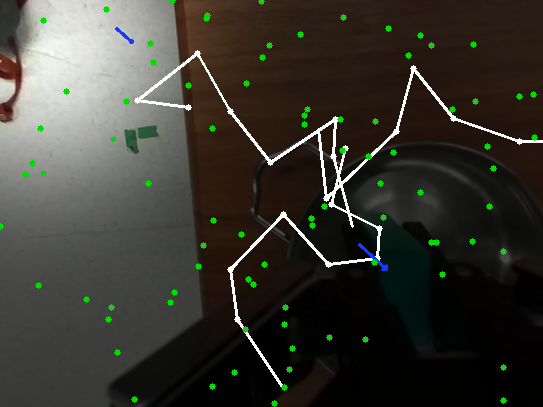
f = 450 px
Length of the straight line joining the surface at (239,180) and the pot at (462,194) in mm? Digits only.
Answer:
92
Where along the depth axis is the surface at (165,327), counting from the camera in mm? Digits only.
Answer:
1059
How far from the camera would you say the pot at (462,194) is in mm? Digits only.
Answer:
171
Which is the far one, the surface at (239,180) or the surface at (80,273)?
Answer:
surface at (80,273)
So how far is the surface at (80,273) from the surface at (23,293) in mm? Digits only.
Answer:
146
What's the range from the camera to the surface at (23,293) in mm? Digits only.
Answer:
1090
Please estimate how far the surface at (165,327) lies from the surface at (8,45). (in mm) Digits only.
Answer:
688
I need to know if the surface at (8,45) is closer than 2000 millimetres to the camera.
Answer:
Yep.
